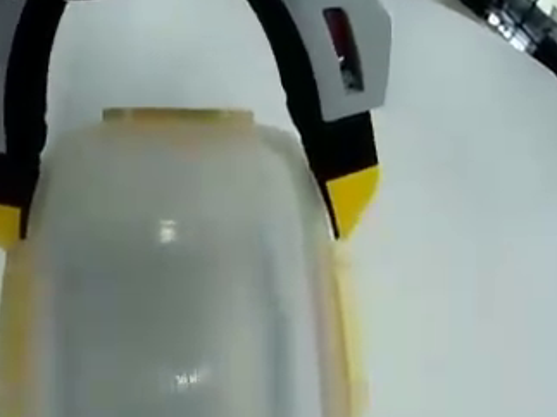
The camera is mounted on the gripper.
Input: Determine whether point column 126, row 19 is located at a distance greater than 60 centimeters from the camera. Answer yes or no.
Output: No
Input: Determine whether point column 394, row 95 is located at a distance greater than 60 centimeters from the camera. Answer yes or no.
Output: No
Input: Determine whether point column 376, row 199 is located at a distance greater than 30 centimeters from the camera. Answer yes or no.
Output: No
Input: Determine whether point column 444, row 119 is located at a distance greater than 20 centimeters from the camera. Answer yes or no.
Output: Yes
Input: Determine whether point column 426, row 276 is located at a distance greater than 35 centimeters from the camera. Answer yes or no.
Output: No
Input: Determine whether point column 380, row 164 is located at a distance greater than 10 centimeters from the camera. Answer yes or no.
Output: Yes
